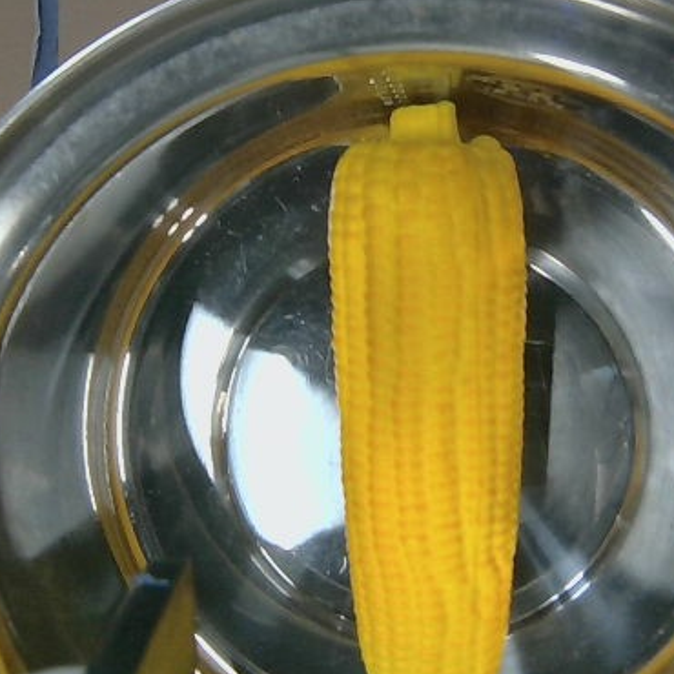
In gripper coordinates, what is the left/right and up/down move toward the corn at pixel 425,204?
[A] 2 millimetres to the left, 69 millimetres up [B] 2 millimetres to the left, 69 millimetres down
[A] 2 millimetres to the left, 69 millimetres up
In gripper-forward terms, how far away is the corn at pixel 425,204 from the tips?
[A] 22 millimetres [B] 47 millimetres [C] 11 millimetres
[B] 47 millimetres
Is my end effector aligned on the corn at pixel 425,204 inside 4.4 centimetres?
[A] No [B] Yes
[A] No
